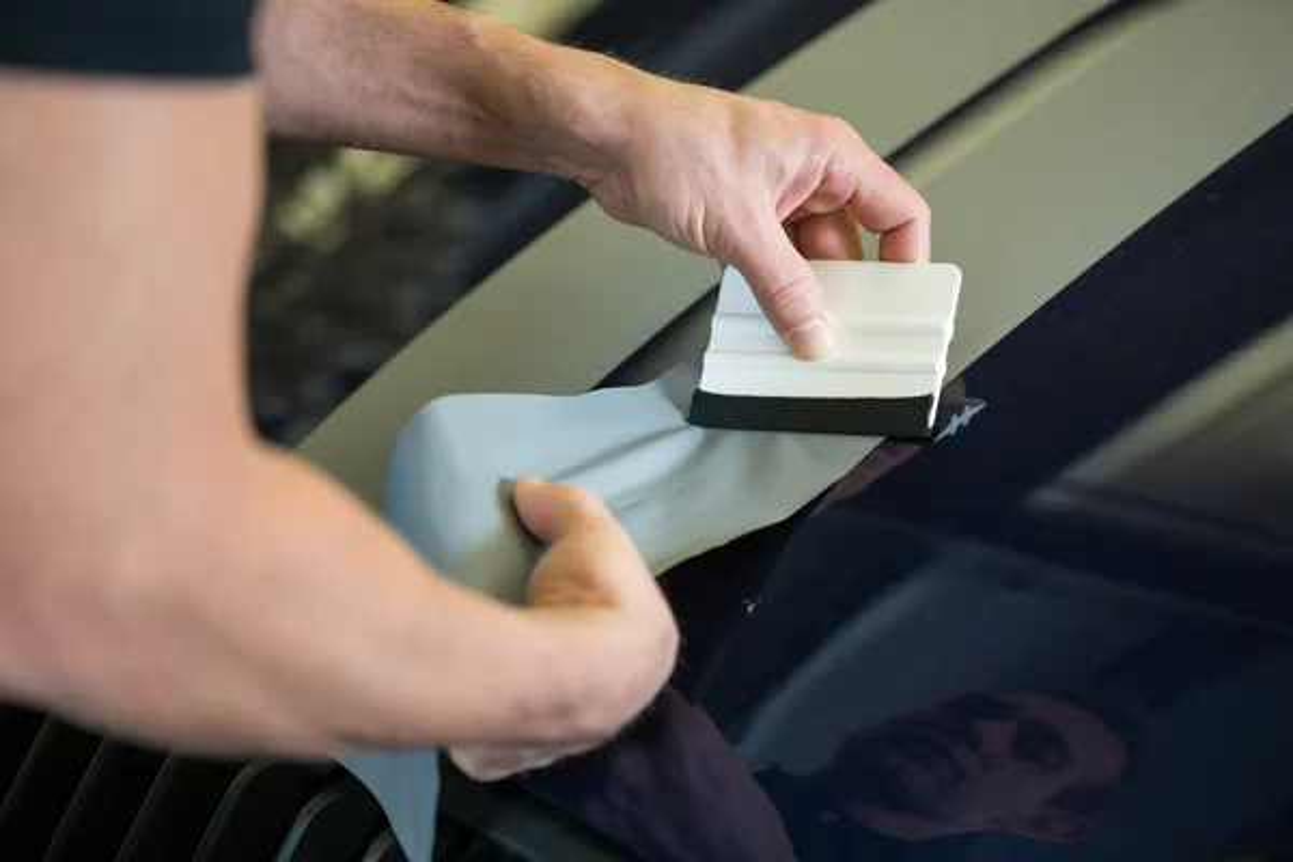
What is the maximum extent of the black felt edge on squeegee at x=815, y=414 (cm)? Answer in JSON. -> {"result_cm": 9.5}
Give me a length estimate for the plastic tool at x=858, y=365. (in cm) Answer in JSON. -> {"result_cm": 10.5}
